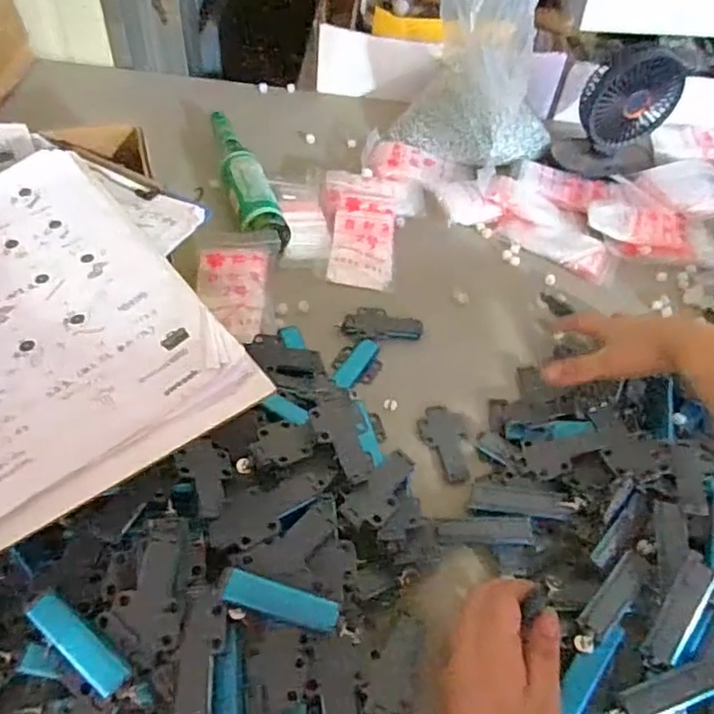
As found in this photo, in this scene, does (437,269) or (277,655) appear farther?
(437,269)

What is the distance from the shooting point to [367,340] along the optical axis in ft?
1.961

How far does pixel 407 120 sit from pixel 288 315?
351 mm

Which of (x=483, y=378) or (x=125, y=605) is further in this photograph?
(x=483, y=378)

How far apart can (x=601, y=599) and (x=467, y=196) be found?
0.467m

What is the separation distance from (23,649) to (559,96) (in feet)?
2.956

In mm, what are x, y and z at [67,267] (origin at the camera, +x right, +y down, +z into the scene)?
(-220, -68, 469)

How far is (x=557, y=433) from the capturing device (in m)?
0.531

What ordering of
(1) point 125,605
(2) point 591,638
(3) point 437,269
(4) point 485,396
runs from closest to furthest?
(1) point 125,605
(2) point 591,638
(4) point 485,396
(3) point 437,269

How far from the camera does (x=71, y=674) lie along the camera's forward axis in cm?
36.9

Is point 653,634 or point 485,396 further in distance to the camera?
point 485,396

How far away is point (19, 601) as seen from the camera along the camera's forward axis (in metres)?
0.391

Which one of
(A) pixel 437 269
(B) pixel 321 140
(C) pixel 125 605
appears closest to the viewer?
(C) pixel 125 605

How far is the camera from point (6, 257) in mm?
471

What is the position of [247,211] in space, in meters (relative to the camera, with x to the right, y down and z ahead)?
(-0.117, -0.157, 0.660)

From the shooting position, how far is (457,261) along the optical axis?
0.683 metres

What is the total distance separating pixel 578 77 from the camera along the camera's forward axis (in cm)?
85.3

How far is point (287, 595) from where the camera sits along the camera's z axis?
392mm

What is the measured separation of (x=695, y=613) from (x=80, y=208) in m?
0.559

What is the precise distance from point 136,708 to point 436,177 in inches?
24.98

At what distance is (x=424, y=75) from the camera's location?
83.3 cm

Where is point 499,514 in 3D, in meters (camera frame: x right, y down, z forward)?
(0.116, 0.127, 0.496)

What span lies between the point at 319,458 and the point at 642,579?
255 millimetres
